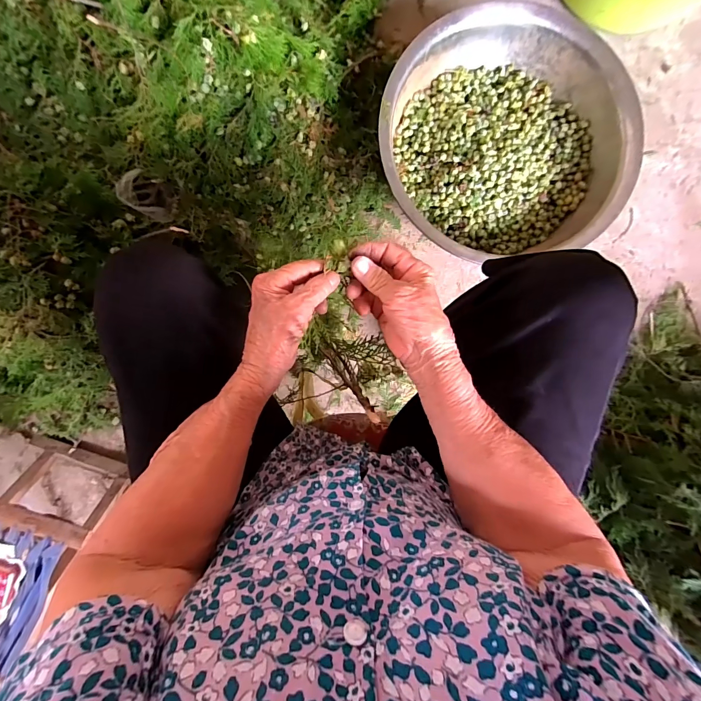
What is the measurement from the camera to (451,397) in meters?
0.299

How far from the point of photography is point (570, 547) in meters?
0.261

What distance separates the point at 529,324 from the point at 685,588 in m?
0.646

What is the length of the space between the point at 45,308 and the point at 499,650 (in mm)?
673

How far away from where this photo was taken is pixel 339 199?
688 millimetres

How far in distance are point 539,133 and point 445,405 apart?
2.116 ft

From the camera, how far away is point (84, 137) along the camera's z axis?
549mm

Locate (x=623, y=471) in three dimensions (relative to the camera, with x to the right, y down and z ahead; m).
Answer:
(0.519, 0.229, 0.698)

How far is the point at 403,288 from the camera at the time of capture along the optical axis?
0.302 meters

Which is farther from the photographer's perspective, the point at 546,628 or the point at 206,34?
the point at 206,34

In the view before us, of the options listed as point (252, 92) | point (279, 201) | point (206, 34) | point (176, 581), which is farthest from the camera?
point (279, 201)

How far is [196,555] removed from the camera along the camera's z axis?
0.886 feet

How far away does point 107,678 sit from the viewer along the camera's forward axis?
0.161 m

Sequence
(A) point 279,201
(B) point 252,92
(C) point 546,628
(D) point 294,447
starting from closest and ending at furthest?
(C) point 546,628
(D) point 294,447
(B) point 252,92
(A) point 279,201

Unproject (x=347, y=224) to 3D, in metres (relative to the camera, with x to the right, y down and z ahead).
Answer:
(-0.008, -0.262, 0.708)

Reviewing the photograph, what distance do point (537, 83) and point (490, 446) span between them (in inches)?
28.91

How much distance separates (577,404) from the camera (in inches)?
12.22

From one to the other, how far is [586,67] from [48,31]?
2.957 feet

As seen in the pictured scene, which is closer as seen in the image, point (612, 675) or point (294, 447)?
point (612, 675)

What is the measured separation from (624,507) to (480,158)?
693mm

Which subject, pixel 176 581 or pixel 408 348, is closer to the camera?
pixel 176 581

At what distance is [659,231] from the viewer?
2.489ft

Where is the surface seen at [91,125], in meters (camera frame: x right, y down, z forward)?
(-0.445, -0.385, 0.559)
